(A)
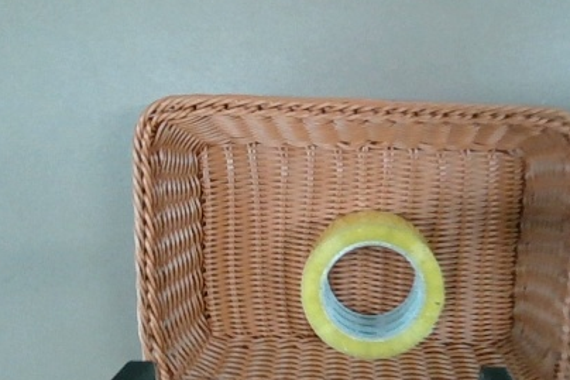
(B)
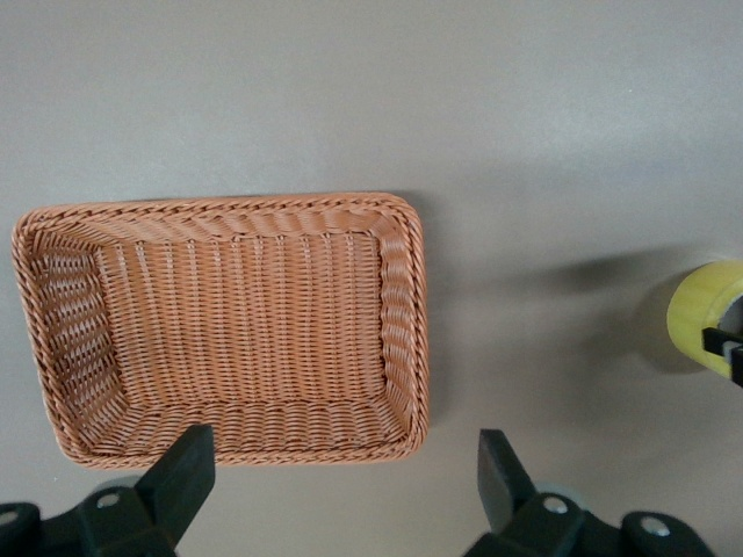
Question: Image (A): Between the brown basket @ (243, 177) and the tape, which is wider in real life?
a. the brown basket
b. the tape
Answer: a. the brown basket

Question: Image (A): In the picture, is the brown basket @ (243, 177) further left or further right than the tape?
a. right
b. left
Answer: b. left

